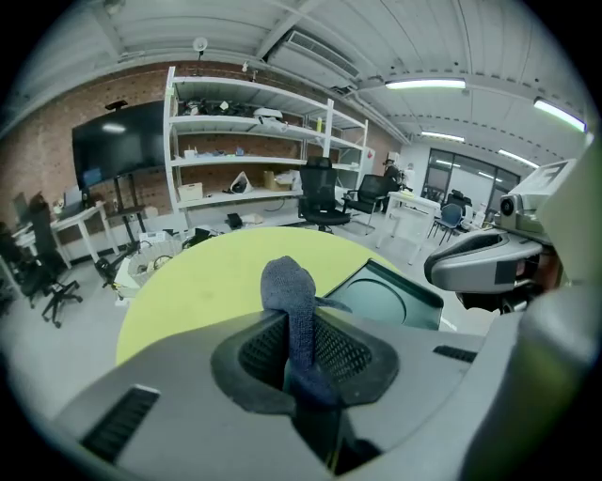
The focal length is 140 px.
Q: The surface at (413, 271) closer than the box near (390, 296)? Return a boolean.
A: False
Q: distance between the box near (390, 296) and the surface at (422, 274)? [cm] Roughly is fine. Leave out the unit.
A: 196
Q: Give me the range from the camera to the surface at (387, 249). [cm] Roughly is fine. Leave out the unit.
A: 195
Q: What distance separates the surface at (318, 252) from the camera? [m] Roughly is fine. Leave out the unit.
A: 0.41
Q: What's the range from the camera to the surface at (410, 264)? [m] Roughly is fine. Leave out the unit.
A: 1.62
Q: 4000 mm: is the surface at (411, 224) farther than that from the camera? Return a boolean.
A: False
